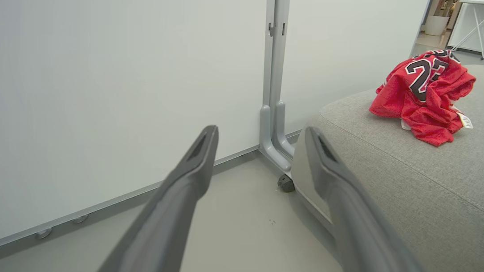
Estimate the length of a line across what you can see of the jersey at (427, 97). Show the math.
Physical span ≈ 15.6 cm
Edges: (409, 130), (452, 53)
Span in pixels = √((452 − 409)² + (130 − 53)²) = 88 px
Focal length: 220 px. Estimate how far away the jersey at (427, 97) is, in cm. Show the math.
Depth = focal length × physical span / span in pixels = 220 × 15.6 / 88 = 39.0 cm
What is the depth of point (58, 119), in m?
0.43
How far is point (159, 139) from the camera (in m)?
0.58
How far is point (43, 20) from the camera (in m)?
0.36
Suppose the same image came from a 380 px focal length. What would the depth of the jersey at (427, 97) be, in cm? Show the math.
Depth = focal length × physical span / span in pixels = 380 × 15.6 / 88 = 67.4 cm
